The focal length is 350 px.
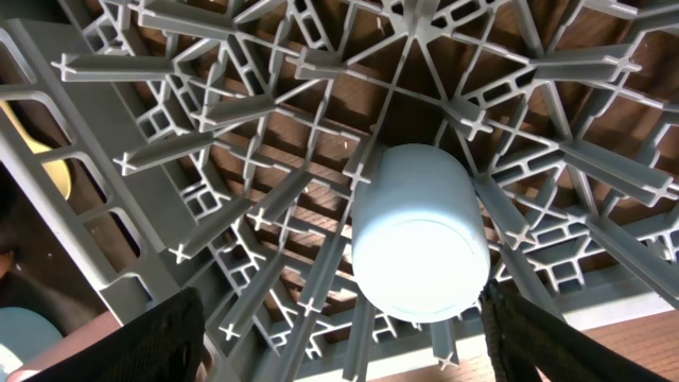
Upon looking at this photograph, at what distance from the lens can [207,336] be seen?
0.795 feet

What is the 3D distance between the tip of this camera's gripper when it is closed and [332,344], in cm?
22.4

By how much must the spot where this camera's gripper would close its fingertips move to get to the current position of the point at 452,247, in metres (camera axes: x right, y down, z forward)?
(0.046, -0.012, 0.041)

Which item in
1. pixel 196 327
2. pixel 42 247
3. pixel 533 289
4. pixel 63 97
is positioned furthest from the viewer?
pixel 42 247

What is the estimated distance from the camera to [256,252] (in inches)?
10.55

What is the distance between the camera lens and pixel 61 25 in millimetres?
225

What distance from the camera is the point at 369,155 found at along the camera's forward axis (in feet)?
0.588

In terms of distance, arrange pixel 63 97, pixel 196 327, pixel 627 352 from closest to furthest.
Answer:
1. pixel 196 327
2. pixel 63 97
3. pixel 627 352

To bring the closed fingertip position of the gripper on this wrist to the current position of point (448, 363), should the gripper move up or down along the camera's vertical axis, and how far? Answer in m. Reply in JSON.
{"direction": "down", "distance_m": 0.053}

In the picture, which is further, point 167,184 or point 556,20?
point 167,184

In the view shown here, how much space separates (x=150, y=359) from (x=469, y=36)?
0.201 m

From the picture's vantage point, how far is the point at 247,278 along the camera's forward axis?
27.5 centimetres

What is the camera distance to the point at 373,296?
14.9 centimetres

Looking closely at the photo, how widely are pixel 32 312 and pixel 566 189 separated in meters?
0.500

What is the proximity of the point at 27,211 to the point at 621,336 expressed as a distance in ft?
1.670

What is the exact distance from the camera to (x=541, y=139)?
0.653 ft

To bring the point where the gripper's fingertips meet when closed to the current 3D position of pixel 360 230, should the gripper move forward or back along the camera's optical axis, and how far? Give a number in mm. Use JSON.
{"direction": "forward", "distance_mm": 53}

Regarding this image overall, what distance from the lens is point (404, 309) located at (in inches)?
5.81

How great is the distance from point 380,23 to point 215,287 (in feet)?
0.742

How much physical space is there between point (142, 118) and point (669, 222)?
35.1cm

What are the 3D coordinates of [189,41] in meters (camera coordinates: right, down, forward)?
(-0.099, -0.099, 0.230)

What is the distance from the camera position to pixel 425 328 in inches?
10.30

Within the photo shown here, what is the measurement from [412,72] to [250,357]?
24.9cm

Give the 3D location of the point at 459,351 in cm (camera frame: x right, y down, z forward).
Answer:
(8.9, 11.7, 24.5)

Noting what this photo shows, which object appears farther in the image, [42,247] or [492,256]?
[42,247]

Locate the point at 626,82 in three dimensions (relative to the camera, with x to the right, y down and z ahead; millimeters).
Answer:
(168, -62, 198)

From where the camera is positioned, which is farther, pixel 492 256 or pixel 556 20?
pixel 492 256
